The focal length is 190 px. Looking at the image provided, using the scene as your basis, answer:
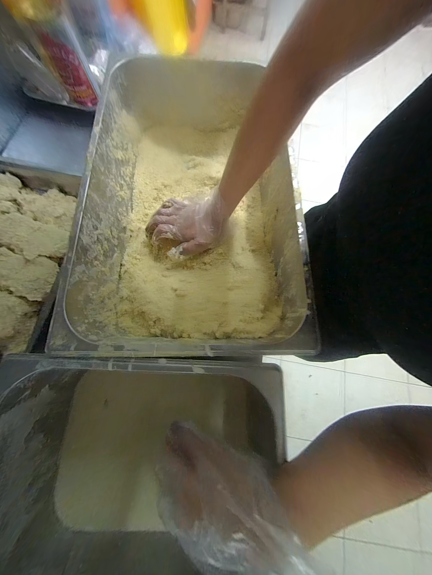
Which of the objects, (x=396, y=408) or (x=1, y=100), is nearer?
(x=396, y=408)

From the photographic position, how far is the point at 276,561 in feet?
0.438

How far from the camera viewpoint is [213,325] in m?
0.296

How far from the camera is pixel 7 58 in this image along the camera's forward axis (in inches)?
15.96

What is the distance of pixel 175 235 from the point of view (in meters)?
0.353

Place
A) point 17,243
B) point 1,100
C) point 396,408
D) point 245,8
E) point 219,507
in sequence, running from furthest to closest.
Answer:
point 245,8 → point 1,100 → point 17,243 → point 396,408 → point 219,507

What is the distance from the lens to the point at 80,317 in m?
0.242

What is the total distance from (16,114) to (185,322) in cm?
64.4

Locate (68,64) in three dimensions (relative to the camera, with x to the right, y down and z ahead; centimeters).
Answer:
(-31.2, -47.2, 40.4)

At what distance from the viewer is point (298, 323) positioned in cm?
24.4

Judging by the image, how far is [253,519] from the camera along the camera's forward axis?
14.4 cm

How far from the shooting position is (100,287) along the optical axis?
0.288 m

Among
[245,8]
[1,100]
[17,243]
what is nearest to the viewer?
[17,243]

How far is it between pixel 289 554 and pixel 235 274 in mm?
302

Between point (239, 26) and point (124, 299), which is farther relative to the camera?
point (239, 26)

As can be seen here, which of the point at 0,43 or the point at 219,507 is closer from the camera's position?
the point at 219,507

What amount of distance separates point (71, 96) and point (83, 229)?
1.472 ft

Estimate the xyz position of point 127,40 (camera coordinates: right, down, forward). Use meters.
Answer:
(-0.222, -0.620, 0.477)

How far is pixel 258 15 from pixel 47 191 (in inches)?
104.43

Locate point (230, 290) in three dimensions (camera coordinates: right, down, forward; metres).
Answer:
(0.026, 0.006, 0.330)

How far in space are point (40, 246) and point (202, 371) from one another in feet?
1.270

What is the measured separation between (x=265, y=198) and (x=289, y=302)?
0.237 meters

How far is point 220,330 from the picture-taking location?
11.39 inches
